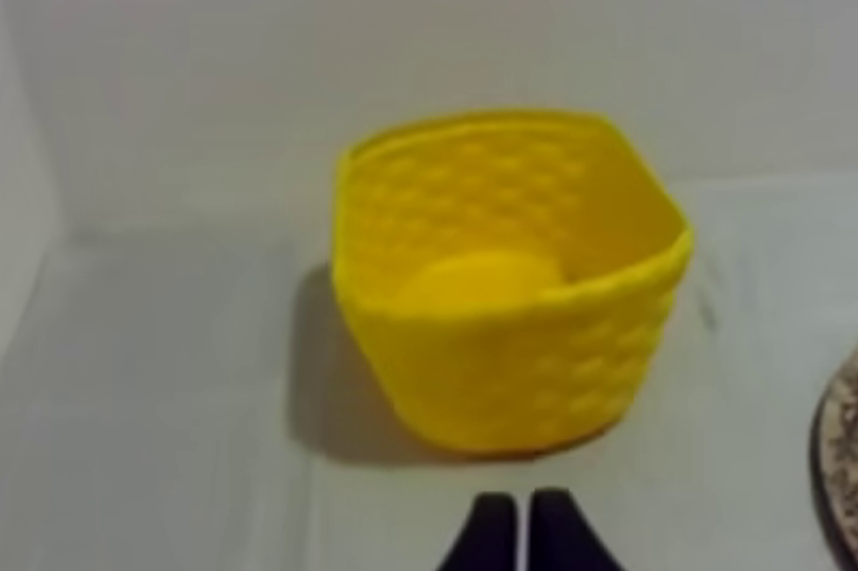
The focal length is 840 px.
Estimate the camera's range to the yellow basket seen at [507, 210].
I'd say 60.7 centimetres.

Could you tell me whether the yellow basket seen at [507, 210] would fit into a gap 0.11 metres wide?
no

